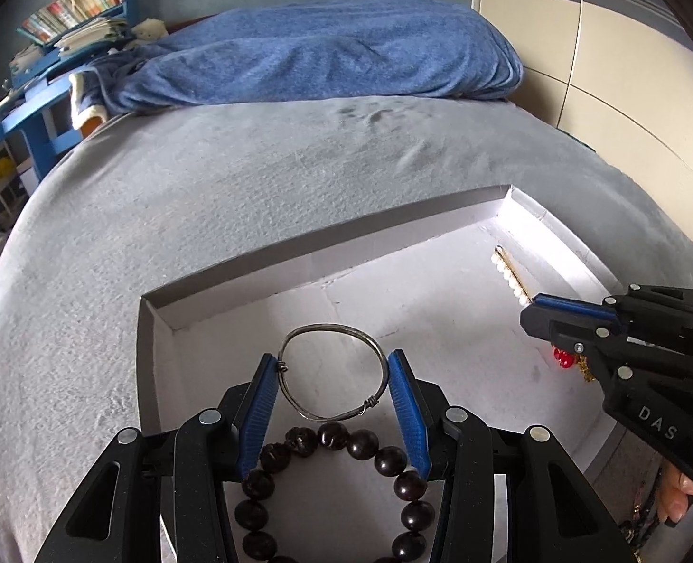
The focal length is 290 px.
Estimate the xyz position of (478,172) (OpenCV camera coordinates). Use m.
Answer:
(0.171, -0.141, 0.333)

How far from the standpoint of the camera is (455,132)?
17.33 inches

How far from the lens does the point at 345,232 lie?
0.174 metres

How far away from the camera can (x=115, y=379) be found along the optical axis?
0.424 feet

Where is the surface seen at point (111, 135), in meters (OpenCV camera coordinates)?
(-0.505, -0.324, 0.420)

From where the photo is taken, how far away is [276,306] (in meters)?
0.171

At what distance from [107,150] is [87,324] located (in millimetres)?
452

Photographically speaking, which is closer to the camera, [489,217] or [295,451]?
[295,451]

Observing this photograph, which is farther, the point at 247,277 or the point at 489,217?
the point at 489,217

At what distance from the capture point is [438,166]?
33.2 centimetres

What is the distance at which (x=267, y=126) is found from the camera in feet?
1.371

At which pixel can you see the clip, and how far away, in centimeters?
(508, 272), 19.2 centimeters

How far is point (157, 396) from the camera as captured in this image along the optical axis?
0.106m

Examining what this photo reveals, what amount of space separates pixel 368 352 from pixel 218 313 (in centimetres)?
9.1

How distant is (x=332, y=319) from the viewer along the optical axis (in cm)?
16.7

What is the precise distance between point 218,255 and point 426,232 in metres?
0.156

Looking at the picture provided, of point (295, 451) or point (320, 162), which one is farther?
point (320, 162)

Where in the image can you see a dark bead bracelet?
[397,459]

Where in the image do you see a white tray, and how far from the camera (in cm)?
(240,279), 15.7 cm

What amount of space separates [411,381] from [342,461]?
0.180 ft

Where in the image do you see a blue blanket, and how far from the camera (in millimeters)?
(335,56), 605 millimeters

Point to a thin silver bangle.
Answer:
[335, 330]
